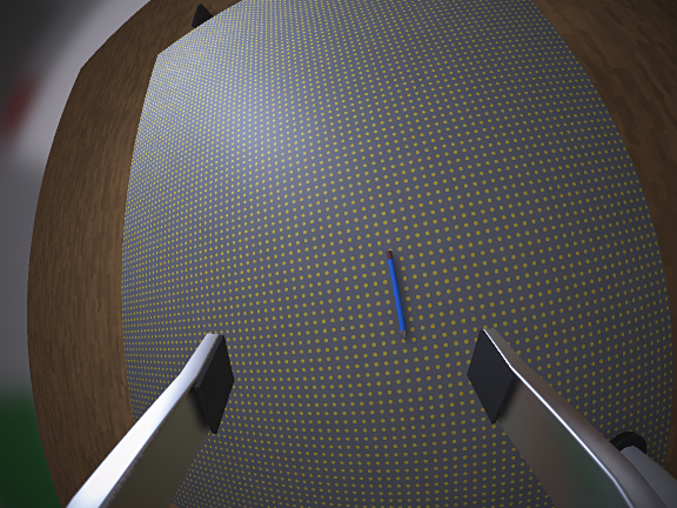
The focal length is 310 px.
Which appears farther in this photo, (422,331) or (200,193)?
(200,193)

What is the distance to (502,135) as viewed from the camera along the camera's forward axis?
0.40 metres

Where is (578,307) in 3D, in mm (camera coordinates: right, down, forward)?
(325, 70, 327)

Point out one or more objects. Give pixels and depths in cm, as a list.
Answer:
- pen (396, 293): 41.0 cm

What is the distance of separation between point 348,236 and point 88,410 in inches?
102.35

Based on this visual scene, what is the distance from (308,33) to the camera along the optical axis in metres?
0.57

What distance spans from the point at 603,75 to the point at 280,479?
5.969 feet

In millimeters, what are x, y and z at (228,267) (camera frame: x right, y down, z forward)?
(-193, 24, 523)

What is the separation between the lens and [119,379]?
1517mm

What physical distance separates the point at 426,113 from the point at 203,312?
1.692ft

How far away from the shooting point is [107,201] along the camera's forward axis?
1863mm

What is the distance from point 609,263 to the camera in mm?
318

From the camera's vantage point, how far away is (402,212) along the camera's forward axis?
43.5 centimetres

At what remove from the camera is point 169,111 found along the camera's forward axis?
2.276 feet

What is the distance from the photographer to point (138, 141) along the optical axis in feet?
2.38

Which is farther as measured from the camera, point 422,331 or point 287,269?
point 287,269

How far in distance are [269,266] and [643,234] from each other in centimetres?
59.7

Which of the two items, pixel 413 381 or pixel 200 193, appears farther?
pixel 200 193
